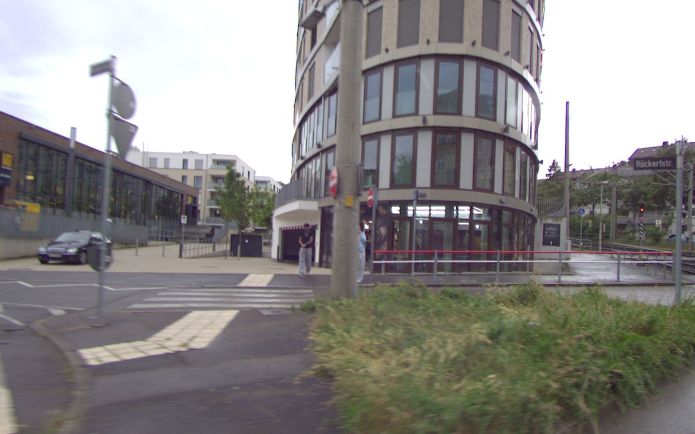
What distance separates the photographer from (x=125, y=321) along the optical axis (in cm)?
783

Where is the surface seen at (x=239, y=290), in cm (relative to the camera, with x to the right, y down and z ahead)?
(-306, 200, 1295)

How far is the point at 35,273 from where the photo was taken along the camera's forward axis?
15.9 meters

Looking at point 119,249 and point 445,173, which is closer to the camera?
point 445,173

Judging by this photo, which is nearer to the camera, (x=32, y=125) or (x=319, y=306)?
(x=319, y=306)

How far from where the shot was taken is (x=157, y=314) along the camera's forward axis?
8.52 meters

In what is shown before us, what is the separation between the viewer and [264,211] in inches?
2044

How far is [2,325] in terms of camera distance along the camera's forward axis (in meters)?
7.35

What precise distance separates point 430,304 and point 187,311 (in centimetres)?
483

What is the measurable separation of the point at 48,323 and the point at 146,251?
27.3 meters

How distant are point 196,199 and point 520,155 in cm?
5375

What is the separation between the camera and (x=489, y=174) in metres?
20.5

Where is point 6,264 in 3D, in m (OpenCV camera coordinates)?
(-14.47, 1.96, 19.31)

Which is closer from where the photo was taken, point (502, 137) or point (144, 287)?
point (144, 287)

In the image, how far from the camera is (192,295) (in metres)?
11.6

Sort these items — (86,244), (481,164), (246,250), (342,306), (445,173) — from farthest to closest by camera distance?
(246,250) > (481,164) > (86,244) > (445,173) > (342,306)

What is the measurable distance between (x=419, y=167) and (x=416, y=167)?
0.11 meters

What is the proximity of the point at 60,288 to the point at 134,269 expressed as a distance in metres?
7.49

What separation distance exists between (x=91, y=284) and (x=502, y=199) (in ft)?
50.1

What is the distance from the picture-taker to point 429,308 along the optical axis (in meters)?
7.78

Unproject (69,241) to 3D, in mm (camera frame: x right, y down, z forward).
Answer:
(-13283, 1136, 21852)

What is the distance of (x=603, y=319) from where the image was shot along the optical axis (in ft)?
23.0

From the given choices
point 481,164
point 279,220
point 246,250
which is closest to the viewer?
point 481,164
